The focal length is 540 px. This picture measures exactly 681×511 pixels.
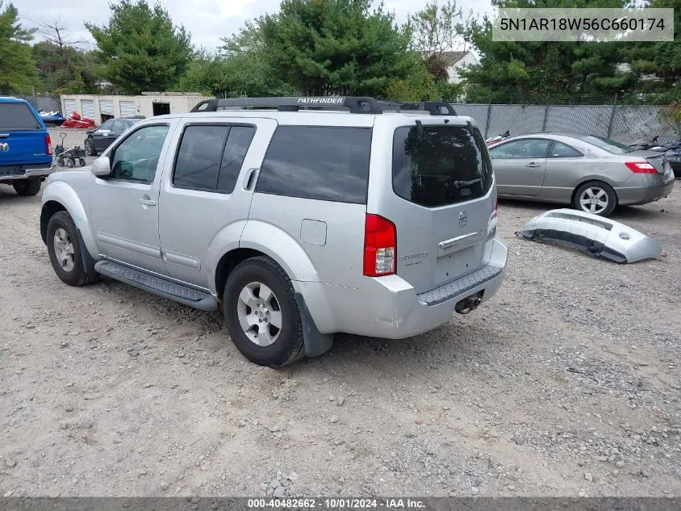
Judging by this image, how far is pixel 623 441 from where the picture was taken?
3238 millimetres

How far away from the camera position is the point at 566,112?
24.5 metres

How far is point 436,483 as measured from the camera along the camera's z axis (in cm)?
288

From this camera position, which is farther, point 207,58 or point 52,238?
point 207,58

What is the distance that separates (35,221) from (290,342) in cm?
736

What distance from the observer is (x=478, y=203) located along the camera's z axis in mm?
4067

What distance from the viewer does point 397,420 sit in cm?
343

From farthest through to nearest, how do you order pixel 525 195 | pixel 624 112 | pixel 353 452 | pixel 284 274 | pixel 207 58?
pixel 207 58, pixel 624 112, pixel 525 195, pixel 284 274, pixel 353 452

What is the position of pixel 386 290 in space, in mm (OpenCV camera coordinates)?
(279, 212, 3307)

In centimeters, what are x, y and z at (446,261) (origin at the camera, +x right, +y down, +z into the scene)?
(75, 5, 381)

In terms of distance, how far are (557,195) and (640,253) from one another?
326cm

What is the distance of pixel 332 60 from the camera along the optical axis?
27656 mm

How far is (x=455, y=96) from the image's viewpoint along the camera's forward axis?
108 feet

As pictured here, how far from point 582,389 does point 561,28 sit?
2817 centimetres

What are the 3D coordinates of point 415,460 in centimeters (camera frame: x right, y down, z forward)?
(43, 116, 305)

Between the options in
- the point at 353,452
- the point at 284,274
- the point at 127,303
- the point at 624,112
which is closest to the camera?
the point at 353,452

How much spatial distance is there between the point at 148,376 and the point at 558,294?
4231 millimetres

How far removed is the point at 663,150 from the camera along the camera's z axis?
1483 cm

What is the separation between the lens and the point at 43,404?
3.55 m

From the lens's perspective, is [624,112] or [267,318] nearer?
[267,318]

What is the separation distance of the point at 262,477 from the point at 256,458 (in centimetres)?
17

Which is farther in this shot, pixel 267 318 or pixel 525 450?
pixel 267 318

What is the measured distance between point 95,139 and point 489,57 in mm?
21160
